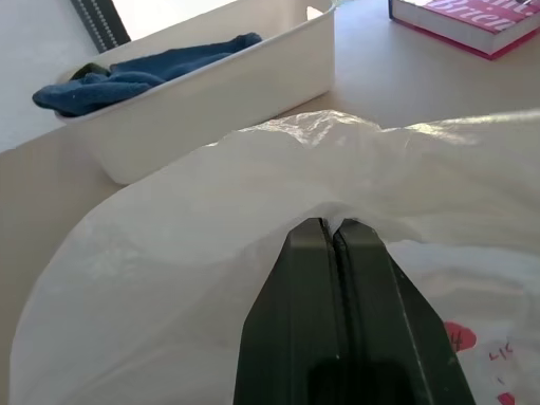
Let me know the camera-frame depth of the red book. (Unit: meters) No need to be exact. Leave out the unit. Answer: 0.46
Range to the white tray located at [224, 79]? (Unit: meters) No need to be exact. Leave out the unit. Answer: 0.38
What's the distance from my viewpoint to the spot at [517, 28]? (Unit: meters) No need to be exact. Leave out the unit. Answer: 0.42
